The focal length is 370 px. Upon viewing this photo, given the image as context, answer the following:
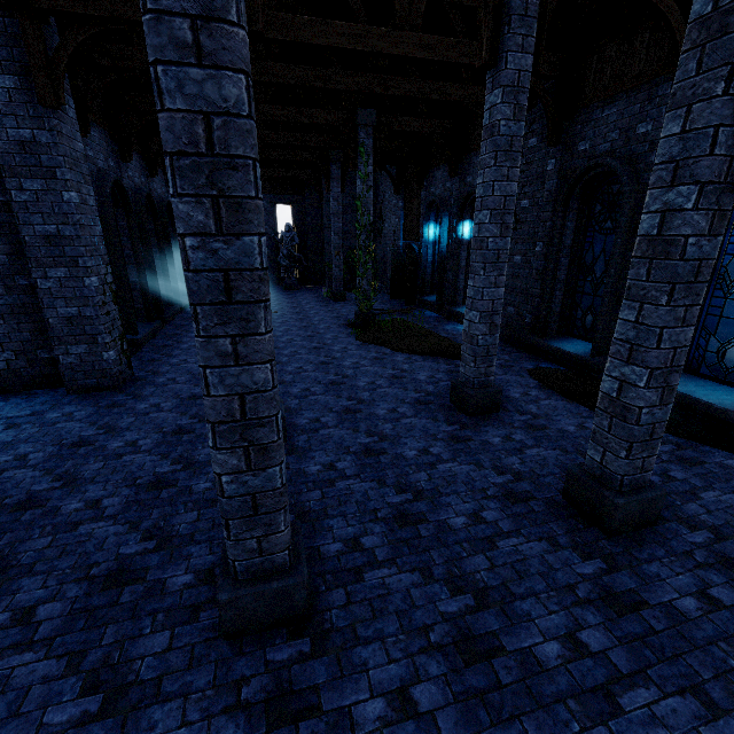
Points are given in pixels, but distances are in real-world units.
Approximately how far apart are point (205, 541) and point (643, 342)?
4.99 metres

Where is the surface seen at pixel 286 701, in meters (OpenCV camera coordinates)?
(-0.58, 2.41, 2.64)

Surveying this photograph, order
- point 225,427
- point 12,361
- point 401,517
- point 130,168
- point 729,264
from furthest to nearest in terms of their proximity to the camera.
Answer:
point 130,168
point 12,361
point 729,264
point 401,517
point 225,427

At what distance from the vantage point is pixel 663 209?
3.30 m

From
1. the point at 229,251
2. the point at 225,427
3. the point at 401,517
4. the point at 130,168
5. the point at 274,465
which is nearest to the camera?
the point at 229,251

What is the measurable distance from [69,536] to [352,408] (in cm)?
447

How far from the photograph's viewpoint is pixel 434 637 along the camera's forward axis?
307 cm

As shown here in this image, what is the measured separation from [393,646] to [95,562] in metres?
3.13

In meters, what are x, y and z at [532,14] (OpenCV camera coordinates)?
(2.28, -4.85, 5.05)

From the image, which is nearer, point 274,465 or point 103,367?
point 274,465

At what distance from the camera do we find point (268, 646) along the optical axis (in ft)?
9.85

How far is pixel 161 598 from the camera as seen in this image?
3.41m

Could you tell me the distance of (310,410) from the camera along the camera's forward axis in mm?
7145

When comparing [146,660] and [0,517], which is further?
[0,517]

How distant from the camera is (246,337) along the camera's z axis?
239 centimetres

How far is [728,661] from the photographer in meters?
2.89

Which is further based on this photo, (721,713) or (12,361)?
(12,361)

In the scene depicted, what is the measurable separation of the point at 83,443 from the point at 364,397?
4924 millimetres

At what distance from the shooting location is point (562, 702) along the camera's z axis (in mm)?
2637

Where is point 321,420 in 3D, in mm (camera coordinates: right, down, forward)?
(-832, 979, 6738)

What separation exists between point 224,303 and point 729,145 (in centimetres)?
411

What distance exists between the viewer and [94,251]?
7469 millimetres

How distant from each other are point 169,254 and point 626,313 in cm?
1603
